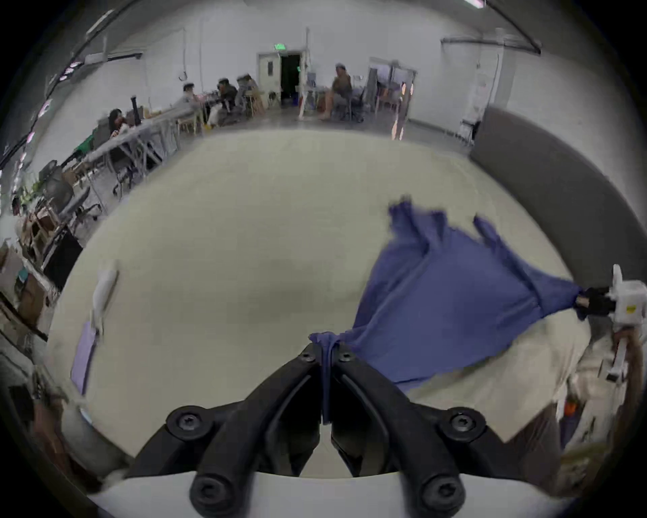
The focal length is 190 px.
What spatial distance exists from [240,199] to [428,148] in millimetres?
1233

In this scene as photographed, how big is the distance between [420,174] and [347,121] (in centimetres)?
413.2

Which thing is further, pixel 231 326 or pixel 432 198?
pixel 432 198

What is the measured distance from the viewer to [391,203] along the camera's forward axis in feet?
1.62

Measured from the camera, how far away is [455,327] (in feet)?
0.64

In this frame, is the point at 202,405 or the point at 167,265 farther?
the point at 167,265

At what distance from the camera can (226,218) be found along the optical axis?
0.41m

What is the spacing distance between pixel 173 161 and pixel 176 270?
2.642 feet

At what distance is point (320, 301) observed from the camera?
0.965ft

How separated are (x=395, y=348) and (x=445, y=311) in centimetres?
8.9

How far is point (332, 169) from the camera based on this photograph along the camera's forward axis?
608 millimetres

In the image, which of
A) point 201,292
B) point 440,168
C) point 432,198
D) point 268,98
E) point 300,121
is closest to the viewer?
point 201,292

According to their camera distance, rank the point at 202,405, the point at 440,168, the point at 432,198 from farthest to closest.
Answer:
1. the point at 440,168
2. the point at 432,198
3. the point at 202,405

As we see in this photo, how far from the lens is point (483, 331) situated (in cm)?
18.8

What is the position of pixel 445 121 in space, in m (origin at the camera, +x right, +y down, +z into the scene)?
(4.696, -5.297, 5.132)

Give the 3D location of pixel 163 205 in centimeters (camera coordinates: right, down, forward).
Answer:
(-49.2, -16.5, 44.2)

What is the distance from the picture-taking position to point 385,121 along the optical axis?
4.50 meters

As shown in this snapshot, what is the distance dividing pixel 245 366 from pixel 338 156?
2.444 feet

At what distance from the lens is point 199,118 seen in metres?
2.92

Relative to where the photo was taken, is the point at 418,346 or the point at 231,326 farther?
the point at 231,326

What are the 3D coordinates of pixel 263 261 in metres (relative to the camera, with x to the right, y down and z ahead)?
(-0.109, 0.004, 0.337)

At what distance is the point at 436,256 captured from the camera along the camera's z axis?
0.33m

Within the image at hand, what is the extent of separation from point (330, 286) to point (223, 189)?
1.445 feet
